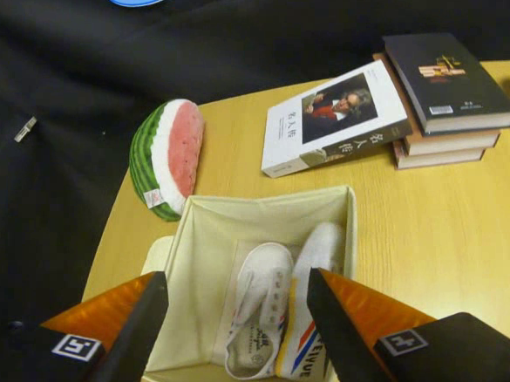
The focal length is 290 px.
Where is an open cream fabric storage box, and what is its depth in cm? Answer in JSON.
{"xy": [206, 251], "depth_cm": 39.0}
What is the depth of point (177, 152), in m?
0.549
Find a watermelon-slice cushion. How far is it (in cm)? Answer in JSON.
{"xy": [166, 157], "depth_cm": 52.7}
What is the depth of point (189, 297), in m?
0.340
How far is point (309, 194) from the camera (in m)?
0.300
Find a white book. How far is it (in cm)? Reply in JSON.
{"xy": [332, 119], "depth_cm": 45.1}
